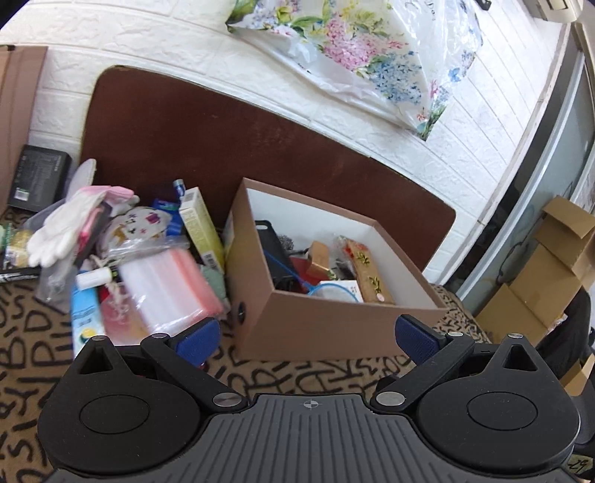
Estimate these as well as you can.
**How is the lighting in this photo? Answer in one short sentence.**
The scene is brightly lit, and most objects are clearly visible.

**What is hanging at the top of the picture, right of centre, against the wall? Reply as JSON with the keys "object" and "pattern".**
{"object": "hanging sheet or cover", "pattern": "floral"}

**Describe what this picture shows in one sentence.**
A black gripper with blue-tipped fingers faces an open box of assorted items on a patterned cloth, with a pile of packaged goods and a white glove to its left and a white brick-patterned wall behind.

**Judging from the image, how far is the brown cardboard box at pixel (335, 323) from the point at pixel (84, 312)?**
0.281 m.

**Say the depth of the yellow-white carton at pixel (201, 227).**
0.348 m.

